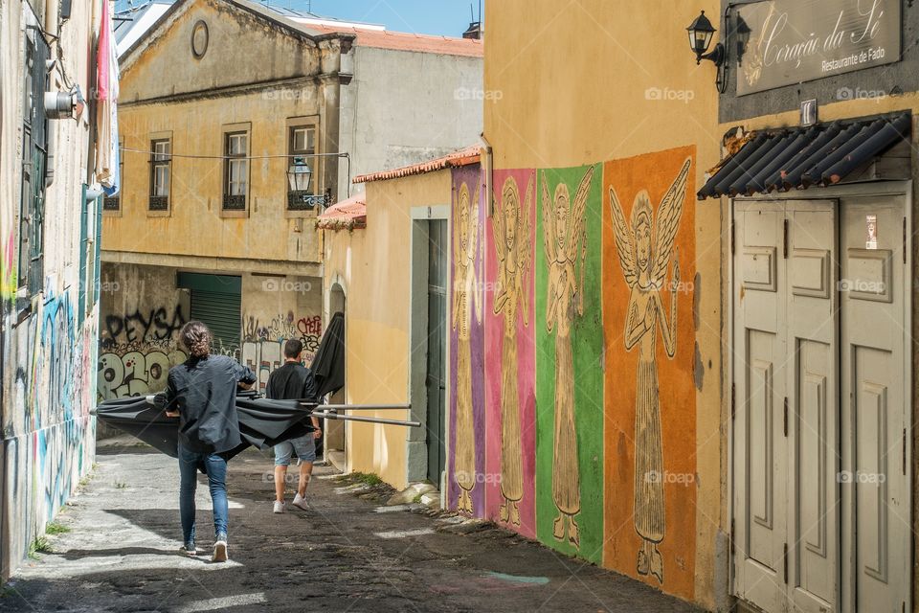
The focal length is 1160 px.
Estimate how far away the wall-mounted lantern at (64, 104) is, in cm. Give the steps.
Endpoints: (43, 102), (85, 102)
True size ≈ 30.8 cm
Apparent size = 85 − 43 = 42 px
Depth = focal length × true size / apparent size = 1160 × 30.8 / 42 = 850.7 cm
